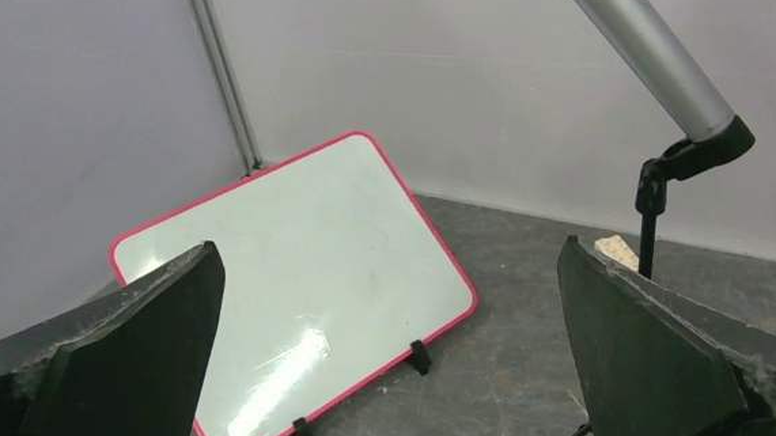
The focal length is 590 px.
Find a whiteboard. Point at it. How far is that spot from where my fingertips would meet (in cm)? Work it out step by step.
Where the fingertips would meet: at (390, 255), depth ≈ 15.0 cm
Whiteboard: at (349, 285), depth ≈ 68.8 cm
Ahead = object depth - fingertip depth = 68.8 - 15.0 = 53.8 cm
Right of the fingertips ≈ -5.3 cm
Down from the fingertips ≈ 9.6 cm
Straight-line distance = √(ahead² + right² + down²) = √(53.8² + (-5.3)² + 9.6²) = 54.9 cm
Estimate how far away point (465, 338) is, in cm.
71.1
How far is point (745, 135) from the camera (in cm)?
36.5
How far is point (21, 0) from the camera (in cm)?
81.7
